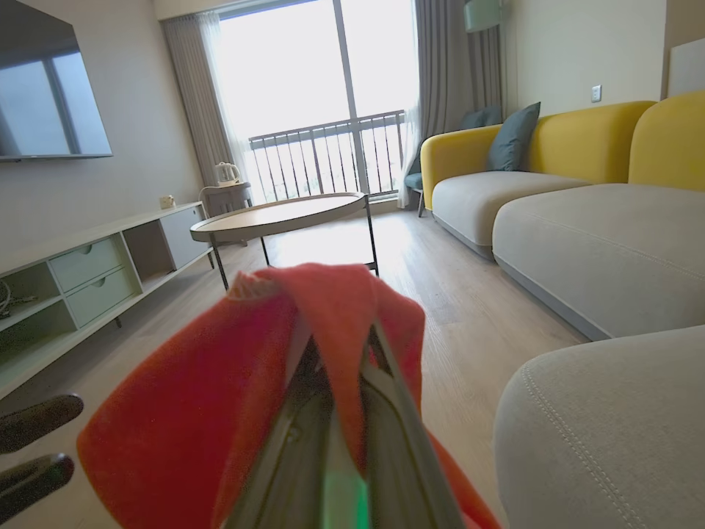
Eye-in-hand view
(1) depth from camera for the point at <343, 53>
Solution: It's 339.5 centimetres away.
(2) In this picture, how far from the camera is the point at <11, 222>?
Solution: Its depth is about 151.5 centimetres.
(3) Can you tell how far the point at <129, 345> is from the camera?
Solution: 161.8 centimetres from the camera.
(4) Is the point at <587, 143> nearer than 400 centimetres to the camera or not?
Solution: yes
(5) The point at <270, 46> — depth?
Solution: Estimated at 339.3 centimetres.
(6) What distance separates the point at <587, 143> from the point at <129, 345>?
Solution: roughly 232.6 centimetres
